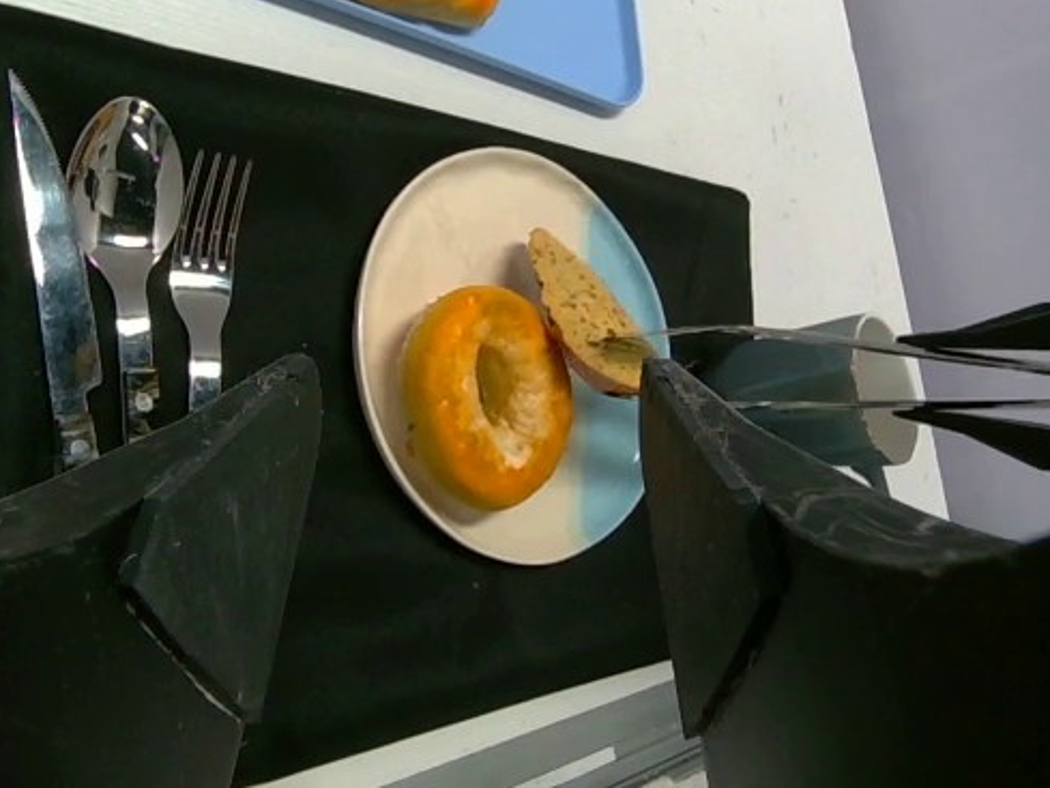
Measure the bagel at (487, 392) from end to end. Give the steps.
Real size ≈ 9.6 cm
Edge pixels: (476, 286), (500, 508)
Size in pixels = sqrt((500 - 476)^2 + (508 - 286)^2) = 223 px
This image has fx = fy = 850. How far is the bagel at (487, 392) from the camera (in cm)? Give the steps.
Depth = focal length * real size / size in pixels = 850 * 9.6 / 223 = 36.6 cm
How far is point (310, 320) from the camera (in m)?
0.35
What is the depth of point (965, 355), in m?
0.42
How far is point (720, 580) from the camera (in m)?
0.09
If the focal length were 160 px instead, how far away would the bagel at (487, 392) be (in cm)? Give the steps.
Depth = focal length * real size / size in pixels = 160 * 9.6 / 223 = 6.9 cm
